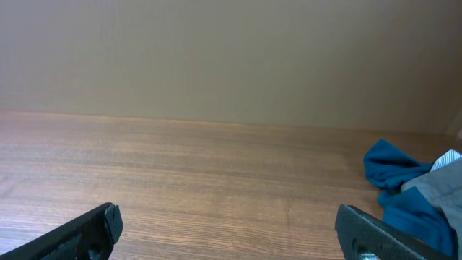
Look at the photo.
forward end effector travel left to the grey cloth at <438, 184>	19.5 cm
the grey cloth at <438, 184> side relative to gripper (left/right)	right
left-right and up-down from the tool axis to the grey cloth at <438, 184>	right: 29.4 cm and down: 13.5 cm
